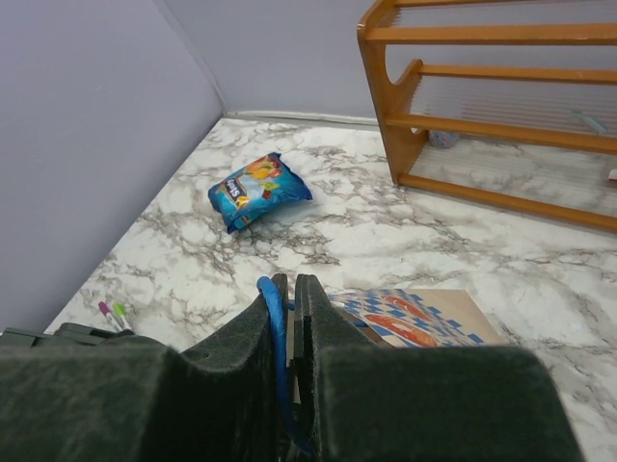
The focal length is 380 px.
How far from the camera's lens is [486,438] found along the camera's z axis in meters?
0.029

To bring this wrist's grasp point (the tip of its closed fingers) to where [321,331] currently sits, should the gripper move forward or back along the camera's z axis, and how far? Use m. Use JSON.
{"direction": "back", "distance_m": 0.062}

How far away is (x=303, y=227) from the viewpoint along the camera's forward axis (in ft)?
2.364

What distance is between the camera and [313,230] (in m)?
0.708

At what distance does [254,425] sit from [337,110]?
0.882 meters

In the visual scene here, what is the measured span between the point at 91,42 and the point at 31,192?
33.0cm

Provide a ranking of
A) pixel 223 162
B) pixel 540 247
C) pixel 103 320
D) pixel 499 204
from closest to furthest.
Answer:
pixel 540 247
pixel 499 204
pixel 103 320
pixel 223 162

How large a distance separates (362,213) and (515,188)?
0.256 meters

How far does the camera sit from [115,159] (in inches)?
34.26

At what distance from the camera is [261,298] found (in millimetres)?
112

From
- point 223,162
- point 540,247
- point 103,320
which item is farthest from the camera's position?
point 223,162

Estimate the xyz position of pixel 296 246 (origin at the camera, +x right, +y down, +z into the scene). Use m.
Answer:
(-0.025, 0.026, 0.699)

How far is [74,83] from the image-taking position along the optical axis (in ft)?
2.524

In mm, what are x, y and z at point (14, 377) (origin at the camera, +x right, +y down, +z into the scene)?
(-25, 12, 32)

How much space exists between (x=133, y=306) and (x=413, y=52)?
70.3 centimetres

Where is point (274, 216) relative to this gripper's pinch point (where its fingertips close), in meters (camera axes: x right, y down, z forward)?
(-0.065, -0.052, 0.615)

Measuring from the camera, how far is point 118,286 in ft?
2.612

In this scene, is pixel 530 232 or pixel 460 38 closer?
pixel 460 38

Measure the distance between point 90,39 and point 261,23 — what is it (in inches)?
14.03

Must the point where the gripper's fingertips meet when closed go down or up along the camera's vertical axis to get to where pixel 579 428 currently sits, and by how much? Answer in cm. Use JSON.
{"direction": "down", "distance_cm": 19.8}

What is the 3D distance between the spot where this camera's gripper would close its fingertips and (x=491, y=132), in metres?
0.450

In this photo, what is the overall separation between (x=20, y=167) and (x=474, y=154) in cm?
86.2

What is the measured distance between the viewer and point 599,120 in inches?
17.91

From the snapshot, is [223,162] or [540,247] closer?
[540,247]

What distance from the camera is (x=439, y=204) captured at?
2.129ft

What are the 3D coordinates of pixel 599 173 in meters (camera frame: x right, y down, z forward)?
(0.449, -0.092, 0.582)

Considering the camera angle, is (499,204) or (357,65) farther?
(357,65)
